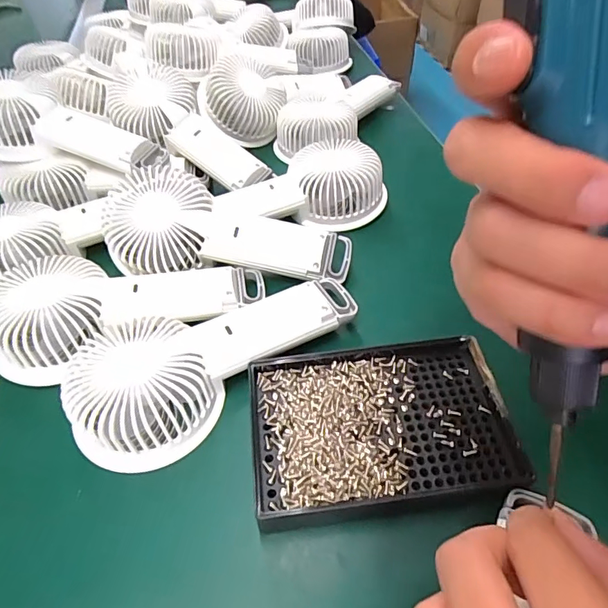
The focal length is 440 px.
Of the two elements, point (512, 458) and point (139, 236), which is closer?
point (512, 458)

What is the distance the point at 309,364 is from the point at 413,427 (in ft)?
0.228

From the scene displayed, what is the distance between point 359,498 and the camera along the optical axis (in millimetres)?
210

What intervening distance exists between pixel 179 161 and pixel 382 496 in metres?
0.337

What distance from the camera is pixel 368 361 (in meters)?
0.267

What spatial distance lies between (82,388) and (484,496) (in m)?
0.216

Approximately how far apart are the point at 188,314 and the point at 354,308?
0.364 ft

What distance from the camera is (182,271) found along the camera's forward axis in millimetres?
310

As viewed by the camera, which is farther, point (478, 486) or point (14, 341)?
point (14, 341)

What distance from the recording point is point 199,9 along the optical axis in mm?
516

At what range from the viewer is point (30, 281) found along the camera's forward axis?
0.926 feet

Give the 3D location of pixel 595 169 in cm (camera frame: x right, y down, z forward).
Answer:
(7.7, -3.6, 11.6)

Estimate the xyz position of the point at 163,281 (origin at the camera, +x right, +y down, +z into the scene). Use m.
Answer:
(-0.098, -0.016, 0.303)

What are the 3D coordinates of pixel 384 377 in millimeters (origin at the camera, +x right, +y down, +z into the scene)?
(48, 44, 261)

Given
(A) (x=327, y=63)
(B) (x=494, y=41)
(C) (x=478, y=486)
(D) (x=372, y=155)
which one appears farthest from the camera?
(A) (x=327, y=63)

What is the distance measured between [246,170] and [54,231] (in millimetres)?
164

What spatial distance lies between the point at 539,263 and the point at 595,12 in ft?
0.219

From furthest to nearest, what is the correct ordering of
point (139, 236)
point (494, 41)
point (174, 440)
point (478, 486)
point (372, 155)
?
1. point (372, 155)
2. point (139, 236)
3. point (174, 440)
4. point (478, 486)
5. point (494, 41)

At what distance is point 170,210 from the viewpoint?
0.996ft

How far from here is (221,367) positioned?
0.835 ft

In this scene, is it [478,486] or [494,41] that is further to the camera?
[478,486]

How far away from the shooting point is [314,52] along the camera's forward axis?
1.820ft

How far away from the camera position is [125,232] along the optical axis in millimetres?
304
